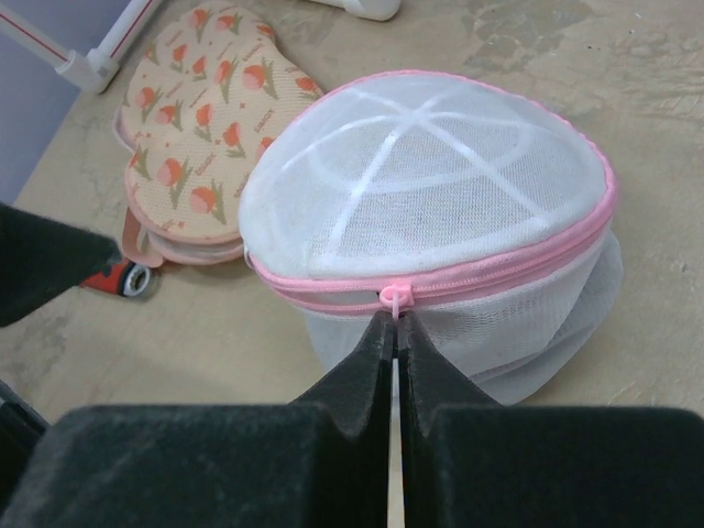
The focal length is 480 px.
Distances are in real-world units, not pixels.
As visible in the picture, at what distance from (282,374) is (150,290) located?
17.3 cm

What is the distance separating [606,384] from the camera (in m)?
0.228

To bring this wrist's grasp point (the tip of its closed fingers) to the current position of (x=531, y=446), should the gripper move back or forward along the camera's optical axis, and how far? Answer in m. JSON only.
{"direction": "back", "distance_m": 0.117}

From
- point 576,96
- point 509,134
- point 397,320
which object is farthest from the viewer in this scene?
point 576,96

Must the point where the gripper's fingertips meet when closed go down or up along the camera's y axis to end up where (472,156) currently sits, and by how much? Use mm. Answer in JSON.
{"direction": "up", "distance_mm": 54}

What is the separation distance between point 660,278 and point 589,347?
0.051m

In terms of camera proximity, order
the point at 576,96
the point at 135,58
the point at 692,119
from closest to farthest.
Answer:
the point at 692,119, the point at 576,96, the point at 135,58

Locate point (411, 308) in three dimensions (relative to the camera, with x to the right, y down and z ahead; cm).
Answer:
(1.9, 1.4, 14.6)

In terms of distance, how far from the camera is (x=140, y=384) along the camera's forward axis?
404 mm

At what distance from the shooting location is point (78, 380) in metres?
0.447

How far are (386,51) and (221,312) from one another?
9.90 inches

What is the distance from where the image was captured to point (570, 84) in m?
0.298

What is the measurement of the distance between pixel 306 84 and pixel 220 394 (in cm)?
24.7

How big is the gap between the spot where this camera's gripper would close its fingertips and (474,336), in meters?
0.029

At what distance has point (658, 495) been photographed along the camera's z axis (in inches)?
1.12

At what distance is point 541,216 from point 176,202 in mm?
327

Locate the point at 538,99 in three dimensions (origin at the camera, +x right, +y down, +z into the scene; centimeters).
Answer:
(12.4, -10.9, 30.6)

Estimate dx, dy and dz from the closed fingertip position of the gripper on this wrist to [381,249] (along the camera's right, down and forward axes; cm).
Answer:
(-0.4, -2.2, 0.1)

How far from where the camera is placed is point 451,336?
0.154 meters

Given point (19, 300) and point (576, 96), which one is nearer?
point (19, 300)

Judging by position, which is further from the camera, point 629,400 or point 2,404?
point 2,404

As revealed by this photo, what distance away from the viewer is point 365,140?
0.173 m

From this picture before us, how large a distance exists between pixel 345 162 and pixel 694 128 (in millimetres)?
212

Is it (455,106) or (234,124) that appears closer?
(455,106)

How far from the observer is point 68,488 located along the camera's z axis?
0.033 meters

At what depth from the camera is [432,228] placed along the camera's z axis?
0.490ft

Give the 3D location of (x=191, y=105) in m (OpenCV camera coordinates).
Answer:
(-0.141, -0.142, 0.443)
